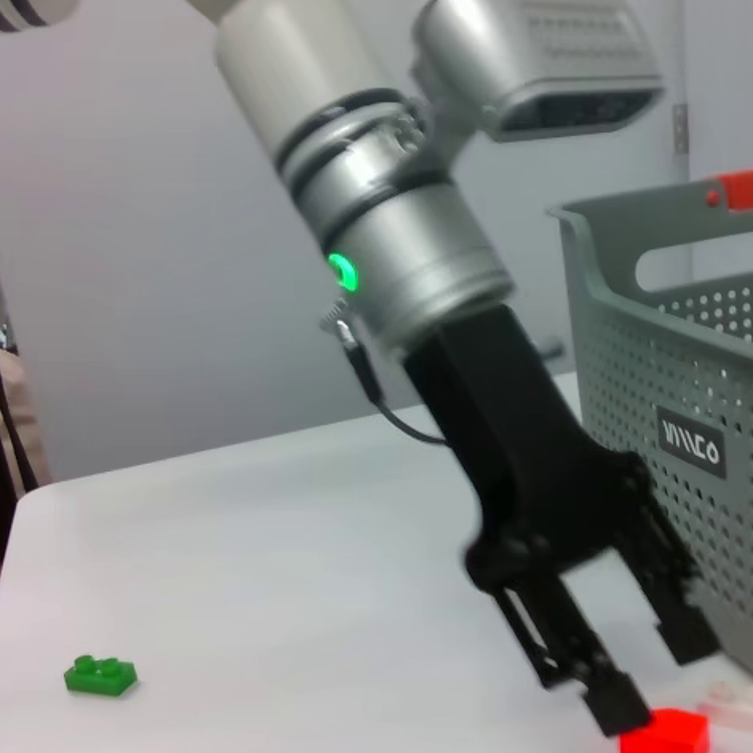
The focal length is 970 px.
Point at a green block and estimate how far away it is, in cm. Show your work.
Location: (101, 677)
Endpoints: (64, 673), (136, 678)
Span in pixels = √((136 - 64)² + (678 - 673)²) = 72 px
Real span ≈ 3.6 cm
Depth = focal length × real span / span in pixels = 970 × 3.6 / 72 = 48.5 cm
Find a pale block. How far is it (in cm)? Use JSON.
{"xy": [741, 710], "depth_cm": 42.2}
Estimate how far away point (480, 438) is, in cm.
35.1
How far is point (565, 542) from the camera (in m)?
0.34
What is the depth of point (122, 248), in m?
0.89
